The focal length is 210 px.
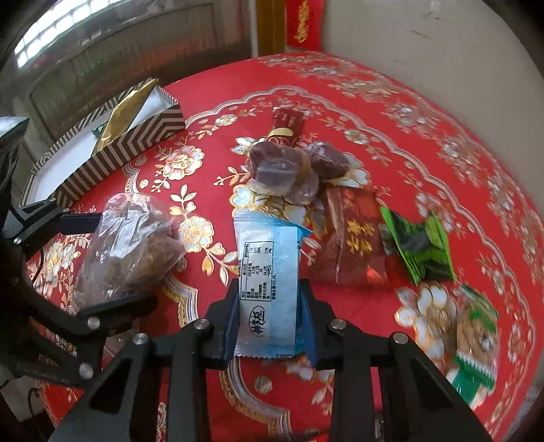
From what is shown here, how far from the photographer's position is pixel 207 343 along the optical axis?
0.224 ft

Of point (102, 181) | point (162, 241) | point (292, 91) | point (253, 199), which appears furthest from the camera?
point (292, 91)

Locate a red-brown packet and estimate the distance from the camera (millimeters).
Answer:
(354,244), 125 millimeters

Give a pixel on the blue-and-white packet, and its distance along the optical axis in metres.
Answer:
(268, 282), 0.104 metres

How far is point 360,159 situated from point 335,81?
22.9 centimetres

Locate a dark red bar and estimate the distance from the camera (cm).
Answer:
(287, 124), 19.9 cm

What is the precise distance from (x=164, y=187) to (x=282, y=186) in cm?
11.4

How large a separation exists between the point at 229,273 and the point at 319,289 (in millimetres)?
60

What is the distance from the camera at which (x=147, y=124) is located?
0.184m

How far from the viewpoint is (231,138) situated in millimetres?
205

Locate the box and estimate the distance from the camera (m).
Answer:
[112, 149], 0.173 m

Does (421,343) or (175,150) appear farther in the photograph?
(175,150)

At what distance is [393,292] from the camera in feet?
0.404

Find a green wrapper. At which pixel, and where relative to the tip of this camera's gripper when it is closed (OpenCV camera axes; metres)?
[418,244], offset (0.096, -0.026, -0.017)

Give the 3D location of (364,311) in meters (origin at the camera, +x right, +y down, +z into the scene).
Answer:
(0.061, 0.054, 0.119)

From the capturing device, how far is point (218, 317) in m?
0.083

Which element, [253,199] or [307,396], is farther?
[253,199]

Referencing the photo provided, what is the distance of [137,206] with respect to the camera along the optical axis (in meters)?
0.118

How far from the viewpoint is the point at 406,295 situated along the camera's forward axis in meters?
0.121

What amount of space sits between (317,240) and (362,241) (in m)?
0.033

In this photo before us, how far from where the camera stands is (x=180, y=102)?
269mm

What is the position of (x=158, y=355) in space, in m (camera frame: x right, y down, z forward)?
(-0.041, 0.047, 0.060)
